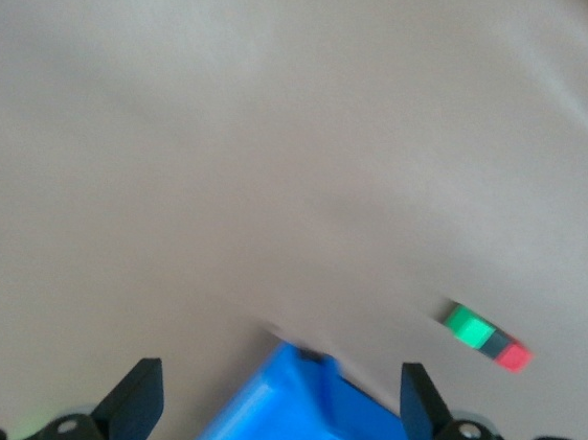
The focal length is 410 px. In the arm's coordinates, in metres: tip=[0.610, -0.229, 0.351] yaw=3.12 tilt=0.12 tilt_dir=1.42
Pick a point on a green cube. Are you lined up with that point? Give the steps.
Green cube: at (468, 326)
Spot straight below the gripper: (303, 226)
Offset right in the image ≈ 0.199 m
Offset up in the image ≈ -0.121 m
Image right, in the arm's axes = (cos(yaw), sin(yaw)) = (cos(3.12), sin(3.12)) = (-1.000, 0.022)
Image up, in the arm's axes = (-sin(yaw), cos(yaw)) = (-0.022, -1.000)
Move = offset right × image right + offset up × image up = 0.199 × (-1.000, 0.022) + (-0.121) × (-0.022, -1.000) = (-0.196, 0.125) m
Target = tip + move = (0.610, -0.229) + (-0.196, 0.125) = (0.414, -0.104) m
Distance to move = √((-0.196)² + 0.125²) = 0.232 m
Lined up (within 0.02 m)? 0.232 ≥ 0.02, so no
